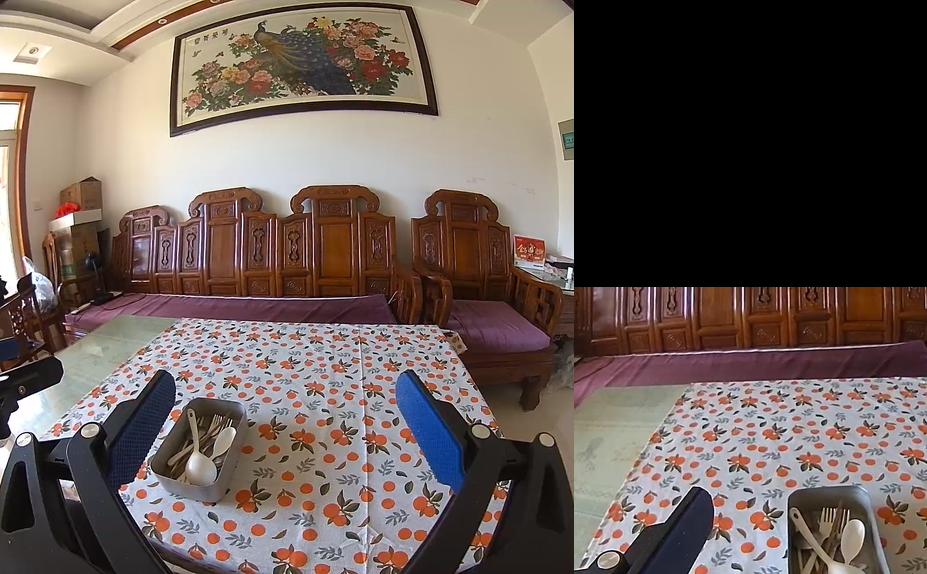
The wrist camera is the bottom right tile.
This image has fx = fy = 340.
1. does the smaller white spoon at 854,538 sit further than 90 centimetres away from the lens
No
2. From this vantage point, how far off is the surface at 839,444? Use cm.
67.8 centimetres
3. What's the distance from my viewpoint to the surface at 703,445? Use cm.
74.6 centimetres
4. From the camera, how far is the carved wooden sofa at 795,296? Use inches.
57.8 inches
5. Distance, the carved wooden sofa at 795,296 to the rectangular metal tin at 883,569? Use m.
1.354 metres
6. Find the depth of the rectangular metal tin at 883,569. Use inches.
15.0 inches
